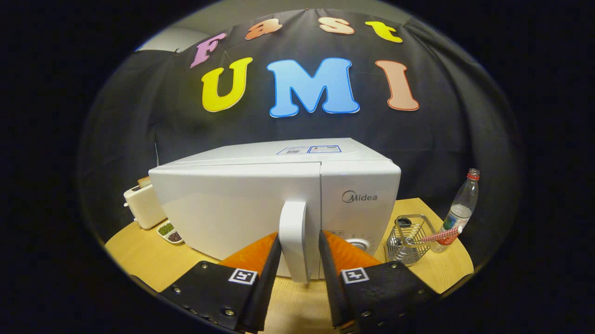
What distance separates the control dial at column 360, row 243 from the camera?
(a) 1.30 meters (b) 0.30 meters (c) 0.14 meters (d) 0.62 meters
c
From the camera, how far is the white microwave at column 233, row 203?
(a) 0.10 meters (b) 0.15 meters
b
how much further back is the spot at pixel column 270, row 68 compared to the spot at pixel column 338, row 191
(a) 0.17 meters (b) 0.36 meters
b
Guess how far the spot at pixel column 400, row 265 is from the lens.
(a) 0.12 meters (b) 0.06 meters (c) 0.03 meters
b
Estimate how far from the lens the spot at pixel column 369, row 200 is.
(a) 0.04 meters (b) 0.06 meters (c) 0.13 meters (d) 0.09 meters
c
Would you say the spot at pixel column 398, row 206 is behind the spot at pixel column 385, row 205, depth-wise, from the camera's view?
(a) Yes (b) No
a
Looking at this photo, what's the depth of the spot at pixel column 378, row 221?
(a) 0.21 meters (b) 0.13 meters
b
